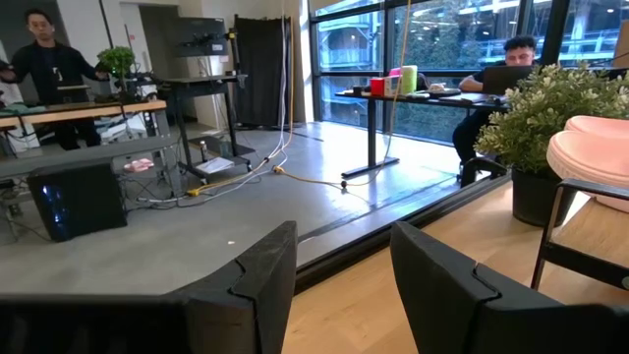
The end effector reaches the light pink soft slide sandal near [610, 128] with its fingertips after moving 0.259m to the right, 0.001m up and 0.193m forward.
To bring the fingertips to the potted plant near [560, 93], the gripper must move 0.294m to the right, 0.022m up and 0.313m forward.
